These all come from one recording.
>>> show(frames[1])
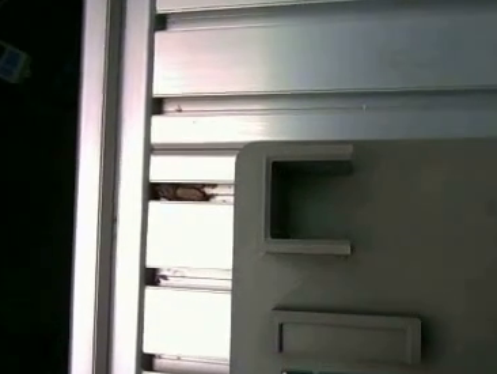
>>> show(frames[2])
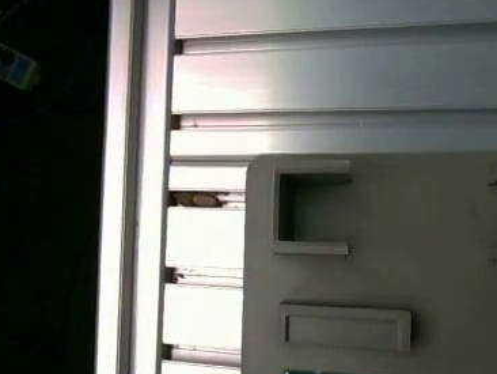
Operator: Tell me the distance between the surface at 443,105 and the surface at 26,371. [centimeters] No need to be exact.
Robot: 107 cm
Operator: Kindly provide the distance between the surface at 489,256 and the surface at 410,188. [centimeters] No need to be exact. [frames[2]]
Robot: 4 cm
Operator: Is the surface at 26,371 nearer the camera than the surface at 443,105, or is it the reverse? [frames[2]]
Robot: the surface at 443,105
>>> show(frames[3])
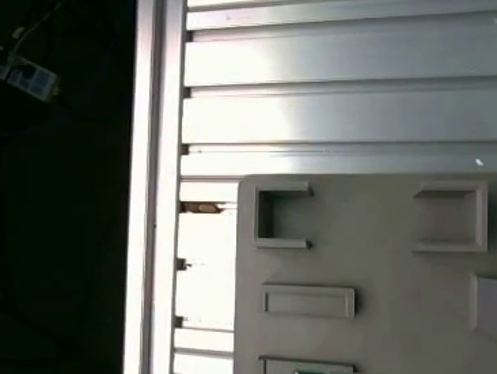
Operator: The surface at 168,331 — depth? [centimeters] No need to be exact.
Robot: 36 cm
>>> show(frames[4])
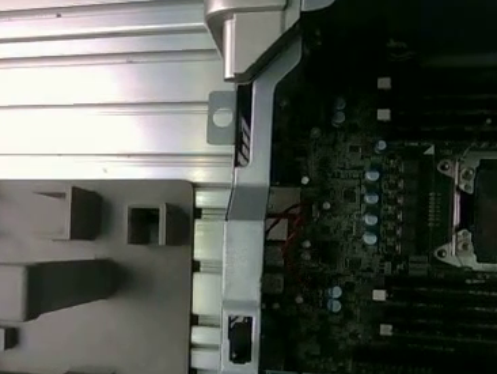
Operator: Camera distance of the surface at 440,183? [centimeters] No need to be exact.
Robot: 36 cm
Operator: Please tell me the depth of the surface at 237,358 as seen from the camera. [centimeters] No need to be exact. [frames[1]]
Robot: 22 cm
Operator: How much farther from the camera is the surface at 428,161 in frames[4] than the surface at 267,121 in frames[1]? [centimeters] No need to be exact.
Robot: 12 cm
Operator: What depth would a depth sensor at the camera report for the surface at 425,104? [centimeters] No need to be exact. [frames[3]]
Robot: 35 cm
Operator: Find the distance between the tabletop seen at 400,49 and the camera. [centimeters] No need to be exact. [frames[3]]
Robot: 36 cm
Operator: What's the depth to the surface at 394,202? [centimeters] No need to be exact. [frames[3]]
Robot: 34 cm
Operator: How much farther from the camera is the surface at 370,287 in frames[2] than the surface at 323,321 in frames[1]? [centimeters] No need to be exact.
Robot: 3 cm
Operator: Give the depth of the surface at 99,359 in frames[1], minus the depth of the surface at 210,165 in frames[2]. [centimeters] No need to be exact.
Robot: -4 cm
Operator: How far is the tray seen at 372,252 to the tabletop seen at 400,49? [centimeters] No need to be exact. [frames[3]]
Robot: 13 cm
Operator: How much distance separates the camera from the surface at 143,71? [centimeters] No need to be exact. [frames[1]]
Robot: 25 cm
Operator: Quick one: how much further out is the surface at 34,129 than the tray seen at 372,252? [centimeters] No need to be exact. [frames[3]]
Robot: 89 cm
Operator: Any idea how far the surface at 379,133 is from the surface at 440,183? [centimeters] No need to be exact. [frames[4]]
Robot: 5 cm
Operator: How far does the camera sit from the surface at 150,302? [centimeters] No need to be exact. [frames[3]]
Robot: 36 cm
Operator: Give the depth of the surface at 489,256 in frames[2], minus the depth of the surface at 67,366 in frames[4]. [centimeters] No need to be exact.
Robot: -14 cm
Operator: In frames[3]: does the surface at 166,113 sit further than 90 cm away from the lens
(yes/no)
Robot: no
